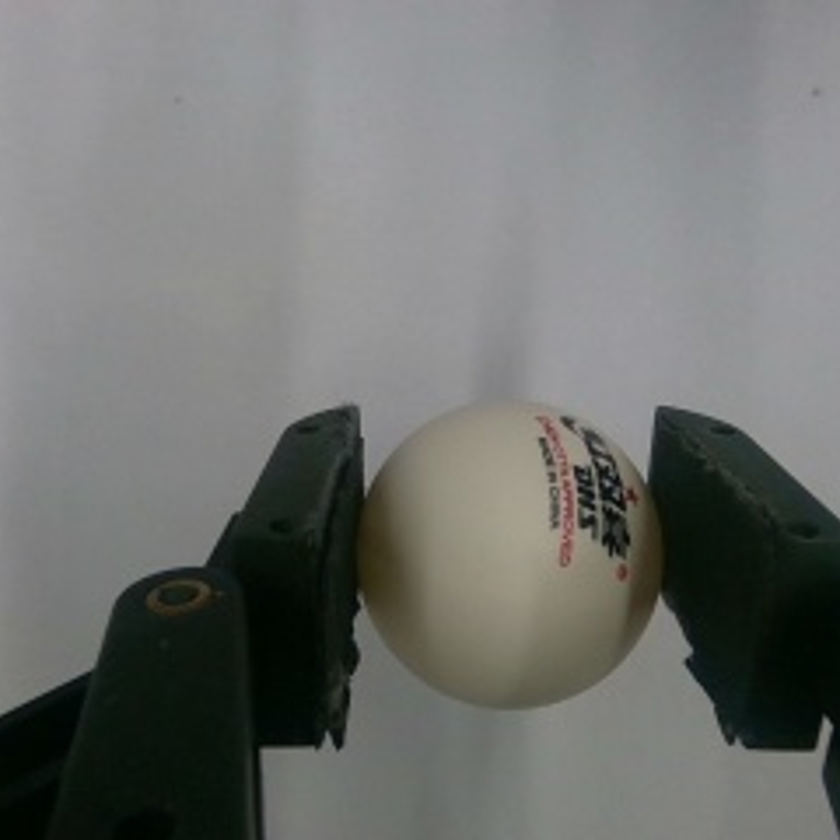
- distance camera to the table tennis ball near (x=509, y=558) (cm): 7.3
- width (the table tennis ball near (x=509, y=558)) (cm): 3.3
